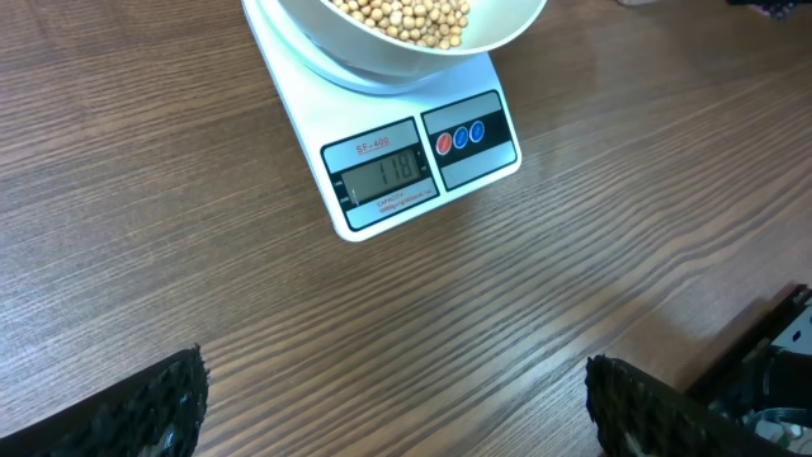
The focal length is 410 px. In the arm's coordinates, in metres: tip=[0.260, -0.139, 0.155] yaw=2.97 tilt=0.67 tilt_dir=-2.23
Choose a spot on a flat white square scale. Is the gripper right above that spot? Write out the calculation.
Flat white square scale: pixel (419, 151)
Going straight down, the gripper lands at: (308, 317)
Gap right in the image: about 0.065 m
Gap up in the image: about 0.107 m
Image right, in the arm's axes = (cos(yaw), sin(yaw)) = (cos(2.97), sin(2.97)) = (-0.985, 0.171)
Image up, in the arm's axes = (-sin(yaw), cos(yaw)) = (-0.171, -0.985)
Move = gap right * image right + gap up * image up = 0.065 * (-0.985, 0.171) + 0.107 * (-0.171, -0.985) = (-0.082, -0.094) m
New position = tip + move = (0.260, -0.139) + (-0.082, -0.094) = (0.178, -0.233) m
Distance to move = sqrt((-0.082)^2 + (-0.094)^2) = 0.125 m
Lined up (within 0.02 m)? 0.125 >= 0.02, so no
